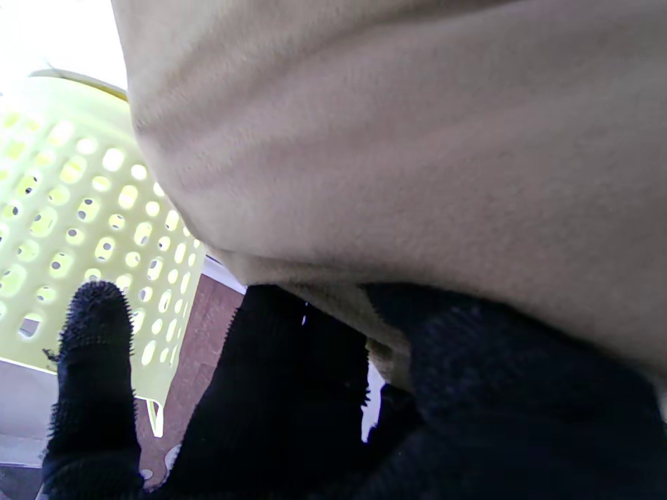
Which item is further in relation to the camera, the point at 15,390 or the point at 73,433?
the point at 15,390

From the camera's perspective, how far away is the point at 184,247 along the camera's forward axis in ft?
0.856

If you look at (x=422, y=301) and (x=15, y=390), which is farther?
(x=15, y=390)

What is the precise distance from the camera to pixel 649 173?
5.5 cm

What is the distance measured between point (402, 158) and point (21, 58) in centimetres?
28.6

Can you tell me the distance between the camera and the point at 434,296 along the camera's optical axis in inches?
2.94

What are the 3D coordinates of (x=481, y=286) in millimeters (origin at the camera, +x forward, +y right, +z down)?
(68, 25, 6)

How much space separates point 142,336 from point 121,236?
64 mm

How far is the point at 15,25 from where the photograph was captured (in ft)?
0.640

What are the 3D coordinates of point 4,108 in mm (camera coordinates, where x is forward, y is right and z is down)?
(213, -201, -87)

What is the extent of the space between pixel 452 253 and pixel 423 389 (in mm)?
23

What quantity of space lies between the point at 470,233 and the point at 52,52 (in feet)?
0.865

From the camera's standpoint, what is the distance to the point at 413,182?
0.070m

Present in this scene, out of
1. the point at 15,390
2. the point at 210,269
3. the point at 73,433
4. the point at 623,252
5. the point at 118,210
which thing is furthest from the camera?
the point at 210,269

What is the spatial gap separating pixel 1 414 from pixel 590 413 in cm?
52.9

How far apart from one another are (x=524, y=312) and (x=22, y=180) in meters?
0.252

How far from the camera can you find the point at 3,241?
0.187 metres

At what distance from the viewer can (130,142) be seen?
232 mm

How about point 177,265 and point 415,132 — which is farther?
point 177,265

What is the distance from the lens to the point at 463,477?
0.052 metres

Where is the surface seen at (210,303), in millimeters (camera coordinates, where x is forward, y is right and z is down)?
(581, -194, 83)

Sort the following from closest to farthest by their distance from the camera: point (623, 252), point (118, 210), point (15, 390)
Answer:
point (623, 252) → point (118, 210) → point (15, 390)

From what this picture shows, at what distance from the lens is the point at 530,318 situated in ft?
0.216
